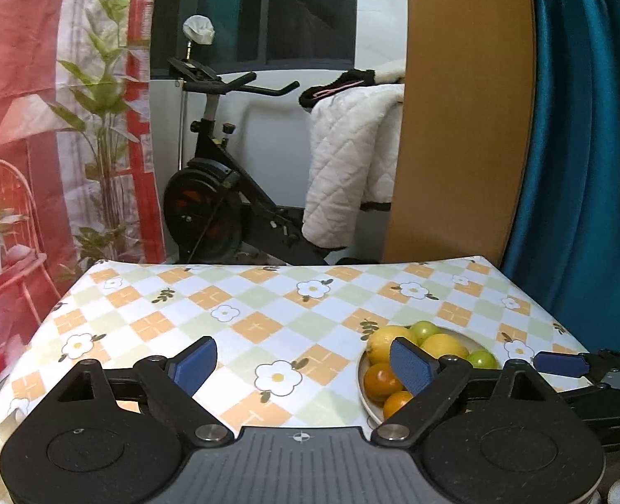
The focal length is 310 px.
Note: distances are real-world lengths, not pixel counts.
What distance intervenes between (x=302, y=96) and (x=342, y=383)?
1025mm

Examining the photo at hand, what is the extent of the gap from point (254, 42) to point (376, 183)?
1.126 meters

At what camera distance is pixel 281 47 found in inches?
51.96

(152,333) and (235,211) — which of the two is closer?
(152,333)

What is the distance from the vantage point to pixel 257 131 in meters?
1.418

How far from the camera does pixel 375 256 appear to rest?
1376 mm

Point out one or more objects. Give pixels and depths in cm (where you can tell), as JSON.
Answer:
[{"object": "white quilted jacket", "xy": [350, 154], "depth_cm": 84.0}, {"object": "printed backdrop", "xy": [40, 133]}, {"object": "teal curtain", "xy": [586, 154]}, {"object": "wooden panel", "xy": [463, 133], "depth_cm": 60.6}, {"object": "exercise bike", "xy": [218, 204], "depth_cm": 126.3}, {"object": "plate", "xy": [368, 404], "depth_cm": 29.0}]

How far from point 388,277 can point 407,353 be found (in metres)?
0.470

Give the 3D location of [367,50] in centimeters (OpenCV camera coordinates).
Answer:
(24.3, -85.1, 109.0)

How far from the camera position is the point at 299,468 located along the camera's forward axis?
4.8 centimetres

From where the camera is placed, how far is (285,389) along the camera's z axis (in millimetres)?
331

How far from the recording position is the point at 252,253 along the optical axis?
1.526 metres

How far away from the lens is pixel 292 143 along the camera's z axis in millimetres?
1384

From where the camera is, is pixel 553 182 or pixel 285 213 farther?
pixel 285 213

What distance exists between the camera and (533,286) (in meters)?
0.613

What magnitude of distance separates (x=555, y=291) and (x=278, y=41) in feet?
5.137

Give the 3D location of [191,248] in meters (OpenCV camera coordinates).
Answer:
(-0.577, -0.019, 1.433)

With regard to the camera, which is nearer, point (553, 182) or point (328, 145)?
point (553, 182)
